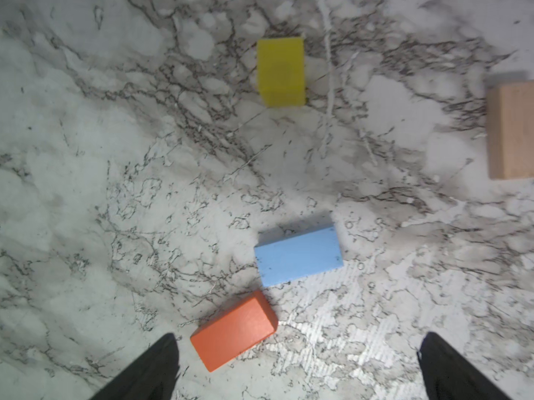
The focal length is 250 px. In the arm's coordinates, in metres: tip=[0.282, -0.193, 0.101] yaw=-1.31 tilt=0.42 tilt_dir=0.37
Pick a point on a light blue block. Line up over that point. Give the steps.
Light blue block: pixel (307, 253)
Where the gripper would land: (299, 276)
Offset right in the picture ≈ 0.005 m
Offset up in the picture ≈ 0.015 m
Picture right, in the arm's axes = (cos(yaw), sin(yaw)) = (cos(-1.31), sin(-1.31)) = (0.258, -0.966)
Picture up, in the arm's axes = (-sin(yaw), cos(yaw)) = (0.966, 0.258)
Move = offset right × picture right + offset up × picture up = 0.005 × (0.258, -0.966) + 0.015 × (0.966, 0.258) = (0.016, -0.001) m
New position = tip + move = (0.282, -0.193) + (0.016, -0.001) = (0.298, -0.194) m
Distance to move = √(0.016² + (-0.001)²) = 0.016 m
Lined up already (within 0.02 m)? 0.016 < 0.02, so yes
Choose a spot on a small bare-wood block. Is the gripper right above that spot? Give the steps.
Small bare-wood block: pixel (516, 110)
Where the gripper would land: (299, 276)
Offset right in the picture ≈ 0.142 m
Offset up in the picture ≈ 0.106 m
Picture right, in the arm's axes = (cos(yaw), sin(yaw)) = (cos(-1.31), sin(-1.31)) = (0.258, -0.966)
Picture up, in the arm's axes = (-sin(yaw), cos(yaw)) = (0.966, 0.258)
Move = offset right × picture right + offset up × picture up = 0.142 × (0.258, -0.966) + 0.106 × (0.966, 0.258) = (0.139, -0.110) m
New position = tip + move = (0.282, -0.193) + (0.139, -0.110) = (0.421, -0.303) m
Distance to move = √(0.139² + (-0.110)²) = 0.177 m
Lined up (within 0.02 m)? 0.177 ≥ 0.02, so no
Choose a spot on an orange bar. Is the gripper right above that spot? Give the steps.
Orange bar: pixel (233, 332)
Where the gripper would land: (299, 276)
Offset right in the picture ≈ -0.049 m
Offset up in the picture ≈ -0.040 m
Picture right, in the arm's axes = (cos(yaw), sin(yaw)) = (cos(-1.31), sin(-1.31)) = (0.258, -0.966)
Picture up, in the arm's axes = (-sin(yaw), cos(yaw)) = (0.966, 0.258)
Move = offset right × picture right + offset up × picture up = -0.049 × (0.258, -0.966) + (-0.040) × (0.966, 0.258) = (-0.051, 0.037) m
New position = tip + move = (0.282, -0.193) + (-0.051, 0.037) = (0.231, -0.156) m
Distance to move = √((-0.051)² + 0.037²) = 0.063 m
Lined up (within 0.02 m)? 0.063 ≥ 0.02, so no
